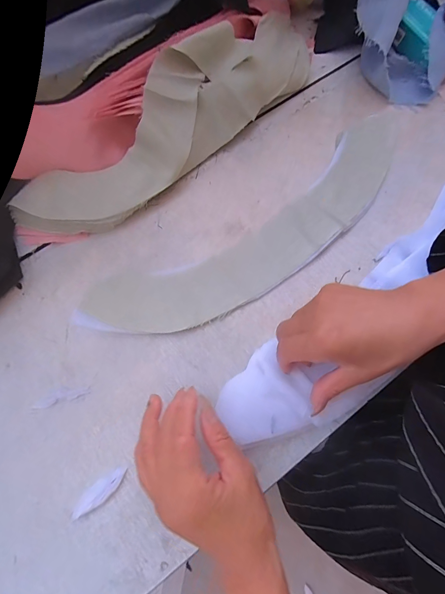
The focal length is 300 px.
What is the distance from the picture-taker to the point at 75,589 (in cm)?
26.4

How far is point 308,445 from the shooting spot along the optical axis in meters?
0.30

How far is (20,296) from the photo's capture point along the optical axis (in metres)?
0.33

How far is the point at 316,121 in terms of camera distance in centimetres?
38.9

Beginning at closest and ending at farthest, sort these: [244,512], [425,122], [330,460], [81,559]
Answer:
[244,512] → [81,559] → [330,460] → [425,122]

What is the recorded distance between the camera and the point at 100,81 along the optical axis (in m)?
0.32

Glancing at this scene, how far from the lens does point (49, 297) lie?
325 mm

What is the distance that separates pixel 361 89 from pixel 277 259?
0.901 feet

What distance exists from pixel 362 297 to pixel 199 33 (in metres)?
0.34

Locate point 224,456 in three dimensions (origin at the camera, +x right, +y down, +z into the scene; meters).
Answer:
(0.002, 0.120, 0.228)

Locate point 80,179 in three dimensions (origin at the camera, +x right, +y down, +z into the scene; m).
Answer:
(-0.161, -0.134, 0.339)

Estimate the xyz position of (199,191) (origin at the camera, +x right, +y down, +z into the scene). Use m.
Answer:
(-0.028, -0.127, 0.361)

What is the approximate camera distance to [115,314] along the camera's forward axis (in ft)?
1.03

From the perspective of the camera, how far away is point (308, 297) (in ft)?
1.08

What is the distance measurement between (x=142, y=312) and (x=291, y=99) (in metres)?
0.34

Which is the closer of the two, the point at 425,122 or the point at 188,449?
the point at 188,449

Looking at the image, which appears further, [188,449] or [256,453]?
[256,453]

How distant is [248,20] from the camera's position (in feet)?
1.17

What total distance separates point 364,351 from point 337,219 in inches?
7.03

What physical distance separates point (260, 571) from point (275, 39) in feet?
1.76

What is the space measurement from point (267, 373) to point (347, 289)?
0.350ft

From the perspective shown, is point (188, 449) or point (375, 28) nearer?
point (188, 449)

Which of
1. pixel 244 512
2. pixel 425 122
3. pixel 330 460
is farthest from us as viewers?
pixel 425 122
